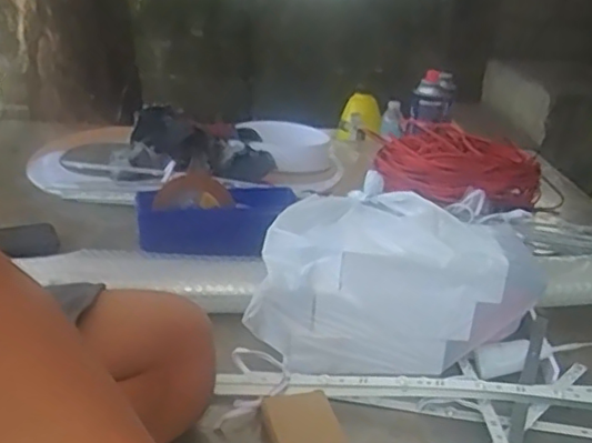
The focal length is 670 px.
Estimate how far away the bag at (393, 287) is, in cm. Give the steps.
Edges: (255, 291), (542, 289)
Actual span ≈ 31.1 cm
Span in pixels = √((542 − 255)² + (291 − 289)²) = 287 px
Distance = focal length × actual span ÷ span in pixels = 670 × 31.1 ÷ 287 = 72.6 cm
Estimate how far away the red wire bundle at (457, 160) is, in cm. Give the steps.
Edges: (380, 146), (540, 190)
Actual span ≈ 30.6 cm
Span in pixels = √((540 − 380)² + (190 − 146)²) = 166 px
Distance = focal length × actual span ÷ span in pixels = 670 × 30.6 ÷ 166 = 123.5 cm
